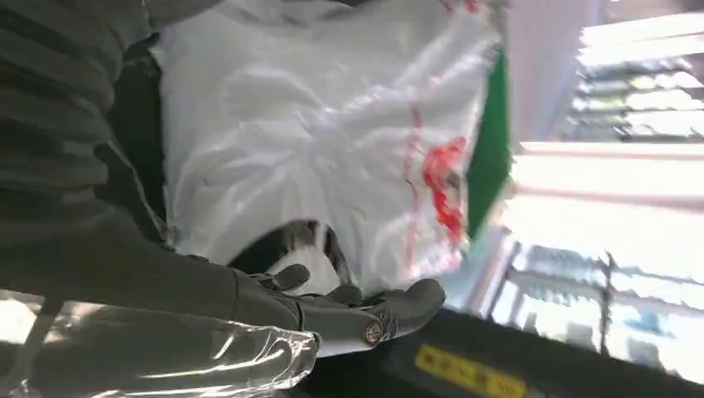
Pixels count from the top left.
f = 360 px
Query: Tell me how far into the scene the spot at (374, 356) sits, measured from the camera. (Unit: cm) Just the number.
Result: 35.1
